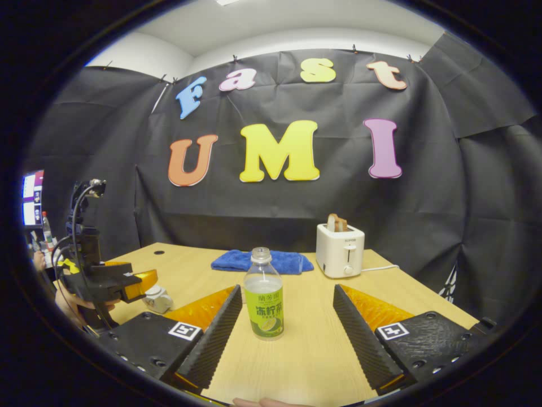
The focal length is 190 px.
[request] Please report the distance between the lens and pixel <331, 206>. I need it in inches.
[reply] It's about 26.6in away.
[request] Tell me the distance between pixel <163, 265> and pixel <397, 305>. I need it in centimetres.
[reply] 74.0cm or so.
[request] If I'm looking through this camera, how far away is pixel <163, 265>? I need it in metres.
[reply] I'd estimate 0.548m.
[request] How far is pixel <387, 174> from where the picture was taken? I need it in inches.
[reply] Roughly 23.1in from the viewpoint.
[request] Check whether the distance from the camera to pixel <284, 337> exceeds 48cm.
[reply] no
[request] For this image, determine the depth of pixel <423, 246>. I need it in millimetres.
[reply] Maybe 538mm.
